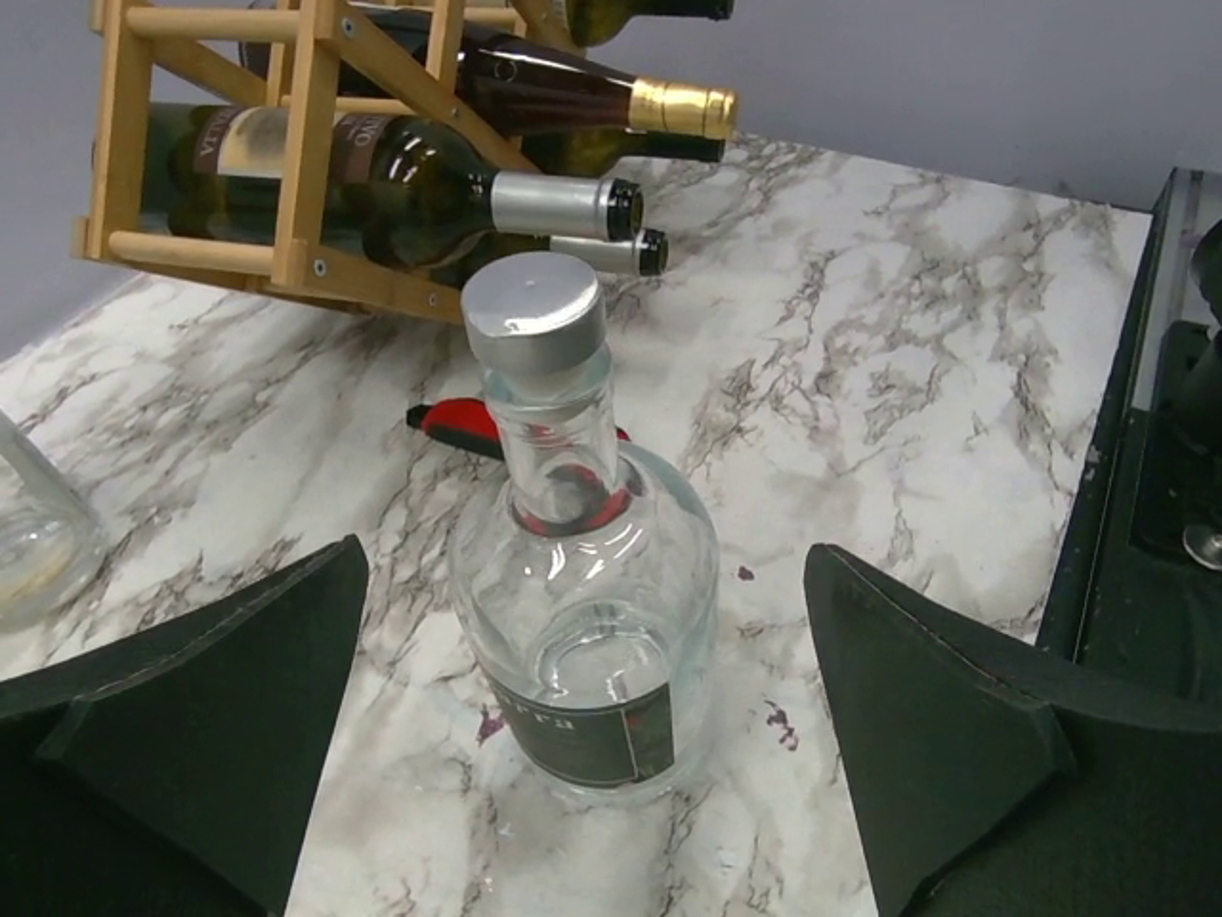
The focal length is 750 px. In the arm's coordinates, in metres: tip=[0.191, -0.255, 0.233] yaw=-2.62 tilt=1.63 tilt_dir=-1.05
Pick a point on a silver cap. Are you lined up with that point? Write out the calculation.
Silver cap: at (531, 306)
Going straight down, the gripper lands at: (649, 874)
Gap right in the image ≈ -0.011 m
Gap up in the image ≈ 0.053 m
Image right, in the arm's axes = (cos(yaw), sin(yaw)) = (cos(-2.62), sin(-2.62)) = (-0.867, -0.498)
Image up, in the arm's axes = (-sin(yaw), cos(yaw)) = (0.498, -0.867)
Move = gap right × image right + gap up × image up = -0.011 × (-0.867, -0.498) + 0.053 × (0.498, -0.867) = (0.036, -0.040) m
Goal = tip + move = (0.191, -0.255) + (0.036, -0.040) = (0.227, -0.295) m
Distance to move = √(0.036² + (-0.040)²) = 0.054 m
Lined up (within 0.02 m)? 0.054 ≥ 0.02, so no
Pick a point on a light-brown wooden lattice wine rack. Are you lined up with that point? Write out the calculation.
Light-brown wooden lattice wine rack: at (312, 33)
Going straight down, the gripper lands at: (649, 874)
Gap right in the image ≈ -0.123 m
Gap up in the image ≈ 0.262 m
Image right, in the arm's axes = (cos(yaw), sin(yaw)) = (cos(-2.62), sin(-2.62)) = (-0.867, -0.498)
Image up, in the arm's axes = (-sin(yaw), cos(yaw)) = (0.498, -0.867)
Move = gap right × image right + gap up × image up = -0.123 × (-0.867, -0.498) + 0.262 × (0.498, -0.867) = (0.237, -0.166) m
Goal = tip + move = (0.191, -0.255) + (0.237, -0.166) = (0.428, -0.421) m
Distance to move = √(0.237² + (-0.166)²) = 0.289 m
Lined up (within 0.02 m)? 0.289 ≥ 0.02, so no
